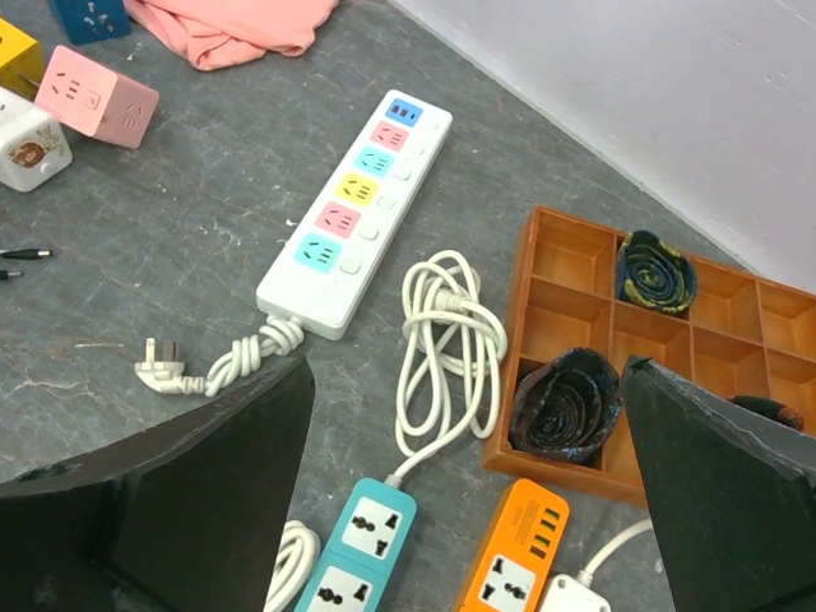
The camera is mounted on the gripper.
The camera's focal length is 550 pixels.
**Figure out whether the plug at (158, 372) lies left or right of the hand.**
left

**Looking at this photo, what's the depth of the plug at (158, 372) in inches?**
16.0 inches

